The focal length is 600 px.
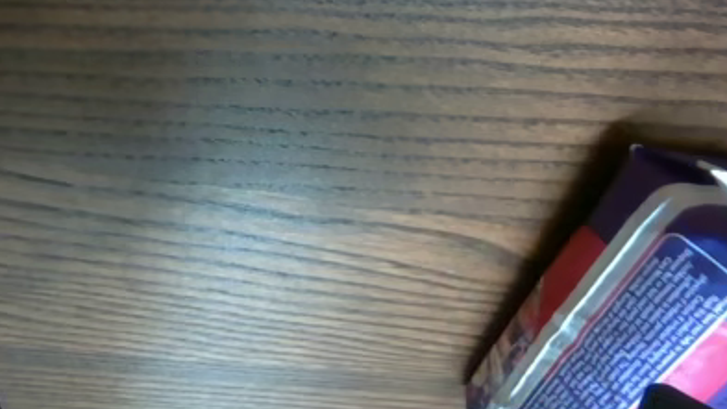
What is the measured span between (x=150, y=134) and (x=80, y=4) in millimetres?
36

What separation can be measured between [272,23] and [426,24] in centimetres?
3.7

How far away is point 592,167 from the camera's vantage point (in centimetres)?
18.2

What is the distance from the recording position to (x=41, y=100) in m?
0.14

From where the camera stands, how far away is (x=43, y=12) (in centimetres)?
13.0

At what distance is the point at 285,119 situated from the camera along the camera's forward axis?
0.16 metres

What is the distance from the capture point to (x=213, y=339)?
19.9cm

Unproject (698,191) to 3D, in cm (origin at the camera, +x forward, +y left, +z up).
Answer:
(15.8, -8.3, 0.3)

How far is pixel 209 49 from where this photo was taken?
14.2 centimetres

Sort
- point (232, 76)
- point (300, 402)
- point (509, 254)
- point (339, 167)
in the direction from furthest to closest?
point (300, 402), point (509, 254), point (339, 167), point (232, 76)

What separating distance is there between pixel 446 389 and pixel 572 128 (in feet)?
0.37

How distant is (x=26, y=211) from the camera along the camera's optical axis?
15.9 centimetres

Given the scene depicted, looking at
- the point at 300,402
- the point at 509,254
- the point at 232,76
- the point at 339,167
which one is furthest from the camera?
the point at 300,402

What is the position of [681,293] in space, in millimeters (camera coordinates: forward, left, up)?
(157, -79, -22)

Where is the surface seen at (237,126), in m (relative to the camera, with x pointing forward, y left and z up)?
(0.155, 0.033, 0.020)

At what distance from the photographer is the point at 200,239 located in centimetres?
17.4

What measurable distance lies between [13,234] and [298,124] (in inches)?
3.44

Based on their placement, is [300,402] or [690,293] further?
[300,402]

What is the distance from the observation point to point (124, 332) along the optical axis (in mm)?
191

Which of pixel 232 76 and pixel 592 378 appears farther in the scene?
pixel 592 378

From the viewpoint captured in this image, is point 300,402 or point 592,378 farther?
point 300,402

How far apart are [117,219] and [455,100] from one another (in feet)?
0.33

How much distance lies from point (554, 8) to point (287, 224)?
91mm
